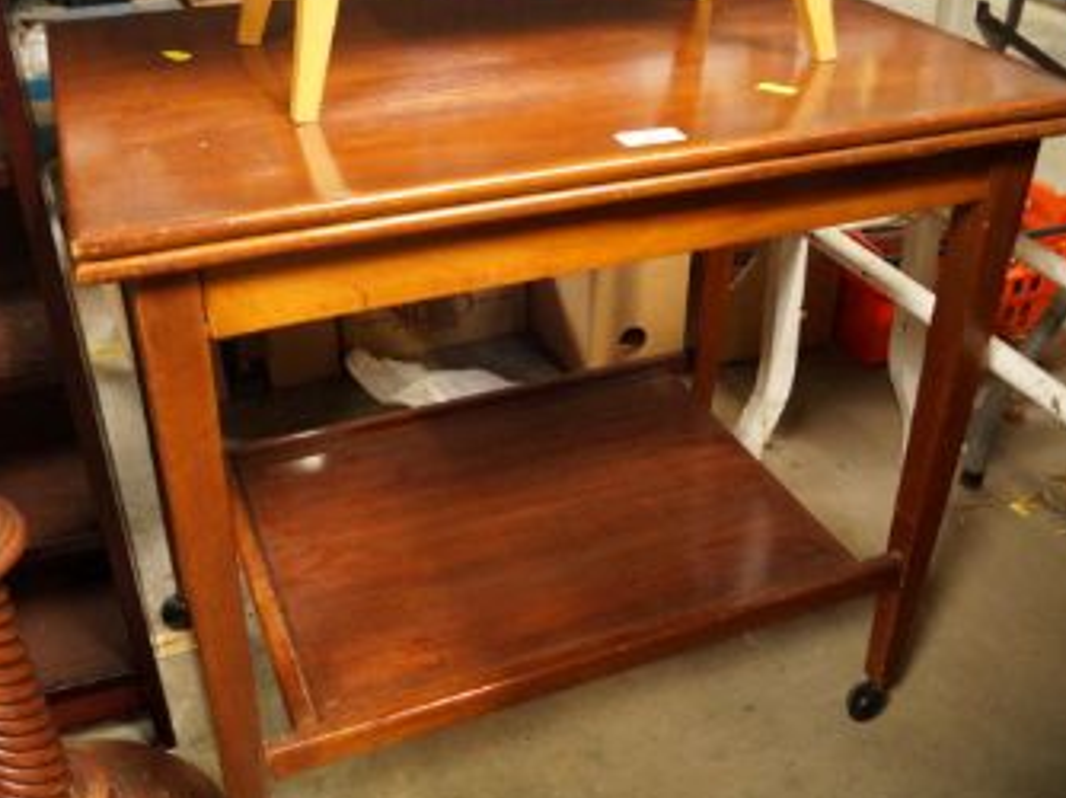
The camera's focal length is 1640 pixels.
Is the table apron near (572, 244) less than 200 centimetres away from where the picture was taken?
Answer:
Yes
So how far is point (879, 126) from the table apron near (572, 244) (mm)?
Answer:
236 millimetres
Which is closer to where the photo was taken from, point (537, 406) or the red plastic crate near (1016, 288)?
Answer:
Point (537, 406)
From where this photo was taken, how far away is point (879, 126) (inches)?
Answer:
46.1 inches
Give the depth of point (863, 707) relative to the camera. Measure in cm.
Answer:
156.4 centimetres
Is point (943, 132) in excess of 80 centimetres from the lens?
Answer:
Yes
